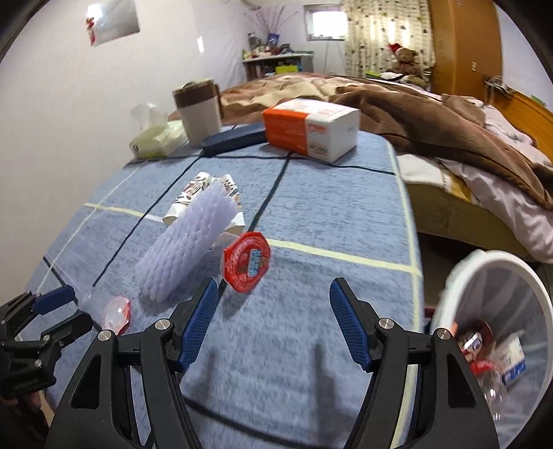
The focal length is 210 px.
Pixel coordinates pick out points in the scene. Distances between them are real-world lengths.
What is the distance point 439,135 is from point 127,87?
5.417ft

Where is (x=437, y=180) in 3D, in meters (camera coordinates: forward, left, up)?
(0.409, -0.425, 0.127)

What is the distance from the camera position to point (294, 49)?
184.5cm

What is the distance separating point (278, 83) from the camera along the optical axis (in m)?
1.053

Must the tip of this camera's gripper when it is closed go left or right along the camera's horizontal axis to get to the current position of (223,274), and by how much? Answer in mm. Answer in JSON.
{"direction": "left", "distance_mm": 34}

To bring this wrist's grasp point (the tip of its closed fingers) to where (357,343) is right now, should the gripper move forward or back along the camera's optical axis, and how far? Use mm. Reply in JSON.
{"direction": "back", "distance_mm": 60}

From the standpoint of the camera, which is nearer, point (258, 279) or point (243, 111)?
point (258, 279)

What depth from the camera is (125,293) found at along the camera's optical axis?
6.86 inches

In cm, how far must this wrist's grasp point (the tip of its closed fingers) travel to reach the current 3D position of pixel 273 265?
5.1

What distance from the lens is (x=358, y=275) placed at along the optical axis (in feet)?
0.525

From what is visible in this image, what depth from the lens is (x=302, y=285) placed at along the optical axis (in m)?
0.163

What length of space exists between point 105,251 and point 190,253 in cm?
16.4

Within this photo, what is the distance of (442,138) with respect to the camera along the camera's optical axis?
0.396 metres

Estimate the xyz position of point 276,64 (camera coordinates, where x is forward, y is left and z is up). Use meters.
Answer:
(1.886, -0.068, 1.885)

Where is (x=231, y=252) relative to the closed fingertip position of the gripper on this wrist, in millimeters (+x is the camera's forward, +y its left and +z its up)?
(16, 28, 21)

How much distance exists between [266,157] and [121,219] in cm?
24.1

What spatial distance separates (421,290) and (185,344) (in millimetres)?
176

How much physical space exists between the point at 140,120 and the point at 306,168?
41.7 centimetres

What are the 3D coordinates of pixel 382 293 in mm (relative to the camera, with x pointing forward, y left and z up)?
(145, -87, -50)

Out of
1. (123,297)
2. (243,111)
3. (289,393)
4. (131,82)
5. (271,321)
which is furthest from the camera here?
(131,82)

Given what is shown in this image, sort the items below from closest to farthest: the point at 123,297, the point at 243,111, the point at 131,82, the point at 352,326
1. the point at 352,326
2. the point at 123,297
3. the point at 243,111
4. the point at 131,82

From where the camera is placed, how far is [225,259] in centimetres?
14.2

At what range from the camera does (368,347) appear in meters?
0.063

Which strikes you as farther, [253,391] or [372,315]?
[253,391]

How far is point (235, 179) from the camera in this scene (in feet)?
0.921

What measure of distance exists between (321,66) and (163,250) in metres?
2.712
